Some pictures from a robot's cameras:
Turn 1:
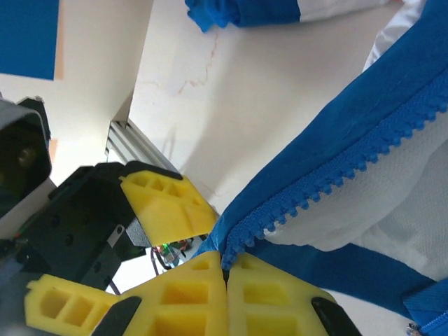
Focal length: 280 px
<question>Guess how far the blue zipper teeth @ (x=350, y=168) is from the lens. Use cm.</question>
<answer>7.4</answer>
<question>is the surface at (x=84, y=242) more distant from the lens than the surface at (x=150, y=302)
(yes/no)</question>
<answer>yes</answer>
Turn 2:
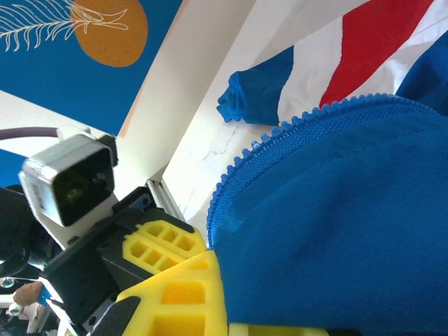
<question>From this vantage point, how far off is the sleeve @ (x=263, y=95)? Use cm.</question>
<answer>43.1</answer>
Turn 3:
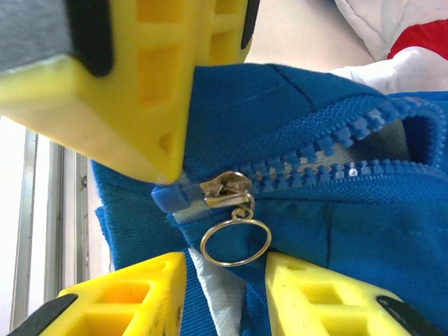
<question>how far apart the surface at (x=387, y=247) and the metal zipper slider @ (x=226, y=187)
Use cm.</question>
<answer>4.8</answer>
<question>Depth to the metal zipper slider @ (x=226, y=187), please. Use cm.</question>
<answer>6.7</answer>
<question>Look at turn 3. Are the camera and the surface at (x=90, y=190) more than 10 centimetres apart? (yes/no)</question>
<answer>yes</answer>
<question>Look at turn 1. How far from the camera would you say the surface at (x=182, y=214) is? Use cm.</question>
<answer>17.1</answer>
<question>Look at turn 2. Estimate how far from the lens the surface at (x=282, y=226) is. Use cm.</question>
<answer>6.5</answer>
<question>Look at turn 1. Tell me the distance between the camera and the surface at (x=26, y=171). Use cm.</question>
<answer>13.6</answer>
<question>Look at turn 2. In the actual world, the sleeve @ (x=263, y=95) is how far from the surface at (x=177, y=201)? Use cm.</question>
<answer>29.4</answer>
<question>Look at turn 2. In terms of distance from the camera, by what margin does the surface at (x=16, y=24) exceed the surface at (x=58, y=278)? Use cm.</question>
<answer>37.4</answer>
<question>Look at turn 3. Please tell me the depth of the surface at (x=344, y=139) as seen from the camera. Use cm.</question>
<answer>5.9</answer>
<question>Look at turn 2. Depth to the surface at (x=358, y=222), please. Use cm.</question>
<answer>6.2</answer>
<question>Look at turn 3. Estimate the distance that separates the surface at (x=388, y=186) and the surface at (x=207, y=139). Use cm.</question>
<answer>4.6</answer>
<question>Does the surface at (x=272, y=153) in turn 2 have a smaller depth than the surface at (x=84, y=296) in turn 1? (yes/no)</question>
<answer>yes</answer>
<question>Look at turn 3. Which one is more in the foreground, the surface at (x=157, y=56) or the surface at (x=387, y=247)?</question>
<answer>surface at (x=157, y=56)</answer>
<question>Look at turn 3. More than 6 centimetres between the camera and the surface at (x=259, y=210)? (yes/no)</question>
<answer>yes</answer>
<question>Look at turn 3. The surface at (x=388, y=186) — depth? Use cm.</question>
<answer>6.8</answer>
